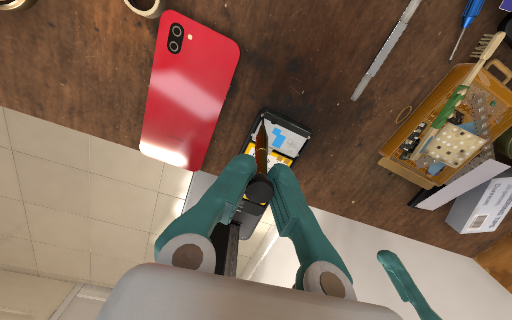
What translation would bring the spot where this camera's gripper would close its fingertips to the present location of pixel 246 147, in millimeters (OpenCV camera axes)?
(-15, -24, 110)

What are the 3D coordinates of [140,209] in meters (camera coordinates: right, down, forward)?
(-0.788, 0.338, 1.270)

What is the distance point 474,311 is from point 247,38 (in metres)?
0.618

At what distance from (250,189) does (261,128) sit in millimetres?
82

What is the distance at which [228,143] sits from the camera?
233 millimetres

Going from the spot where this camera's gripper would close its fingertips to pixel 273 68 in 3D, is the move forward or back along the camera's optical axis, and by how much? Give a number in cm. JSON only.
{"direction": "forward", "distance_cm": 7.2}

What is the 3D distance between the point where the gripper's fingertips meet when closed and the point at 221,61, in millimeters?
127

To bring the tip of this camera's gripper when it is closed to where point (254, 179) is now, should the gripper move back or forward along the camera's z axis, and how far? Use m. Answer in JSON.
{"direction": "back", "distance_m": 0.019}

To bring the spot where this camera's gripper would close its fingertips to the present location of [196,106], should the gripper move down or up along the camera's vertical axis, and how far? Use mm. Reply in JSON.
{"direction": "up", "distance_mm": 67}

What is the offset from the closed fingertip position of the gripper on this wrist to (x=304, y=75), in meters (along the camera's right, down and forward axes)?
(0.049, -0.098, 0.075)

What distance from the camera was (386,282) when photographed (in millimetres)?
524

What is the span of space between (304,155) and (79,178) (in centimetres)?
146.7

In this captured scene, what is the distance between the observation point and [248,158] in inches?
4.26

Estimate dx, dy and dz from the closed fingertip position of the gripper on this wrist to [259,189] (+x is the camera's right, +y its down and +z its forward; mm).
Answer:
(-1, 8, -19)

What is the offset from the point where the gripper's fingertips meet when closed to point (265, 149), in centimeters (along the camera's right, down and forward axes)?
(0.4, -1.6, 1.7)

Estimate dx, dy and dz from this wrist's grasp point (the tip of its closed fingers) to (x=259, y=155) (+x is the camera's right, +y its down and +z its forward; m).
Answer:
(0.000, -0.011, 0.009)

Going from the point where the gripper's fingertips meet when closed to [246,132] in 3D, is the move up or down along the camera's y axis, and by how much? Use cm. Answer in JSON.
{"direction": "up", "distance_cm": 4.2}

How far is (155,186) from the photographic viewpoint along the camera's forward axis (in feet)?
3.879

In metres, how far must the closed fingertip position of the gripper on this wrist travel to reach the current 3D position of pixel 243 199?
0.153

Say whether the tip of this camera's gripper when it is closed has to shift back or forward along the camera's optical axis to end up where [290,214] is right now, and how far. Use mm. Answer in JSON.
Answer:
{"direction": "back", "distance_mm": 35}
